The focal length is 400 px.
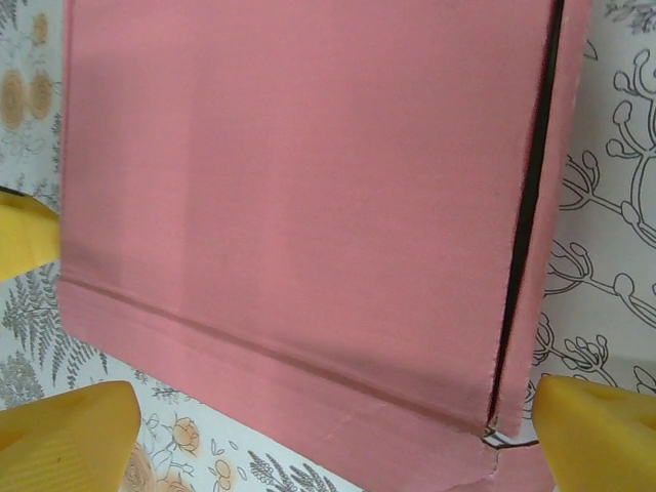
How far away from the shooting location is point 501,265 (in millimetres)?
85

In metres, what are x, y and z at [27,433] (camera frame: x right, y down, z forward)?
(-0.052, 0.032, 0.068)

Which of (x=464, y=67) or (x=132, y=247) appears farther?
(x=132, y=247)

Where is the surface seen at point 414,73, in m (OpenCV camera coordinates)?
(0.020, -0.041, 0.094)

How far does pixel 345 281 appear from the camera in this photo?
0.347 feet

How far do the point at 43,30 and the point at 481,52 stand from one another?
27.5 centimetres

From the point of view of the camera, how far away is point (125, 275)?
15.9 centimetres

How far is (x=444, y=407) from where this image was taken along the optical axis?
94 mm

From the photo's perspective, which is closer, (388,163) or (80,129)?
(388,163)

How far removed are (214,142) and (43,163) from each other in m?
0.189

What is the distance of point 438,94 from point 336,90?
28 millimetres

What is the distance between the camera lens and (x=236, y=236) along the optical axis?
4.97 inches

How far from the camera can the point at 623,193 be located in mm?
97

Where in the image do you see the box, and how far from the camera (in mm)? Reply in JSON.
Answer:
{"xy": [298, 186], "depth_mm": 113}

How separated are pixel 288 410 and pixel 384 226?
0.063 metres

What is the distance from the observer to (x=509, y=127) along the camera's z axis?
0.083m

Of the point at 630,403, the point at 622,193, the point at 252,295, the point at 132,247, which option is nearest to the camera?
the point at 630,403

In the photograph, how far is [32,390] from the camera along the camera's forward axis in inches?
10.89
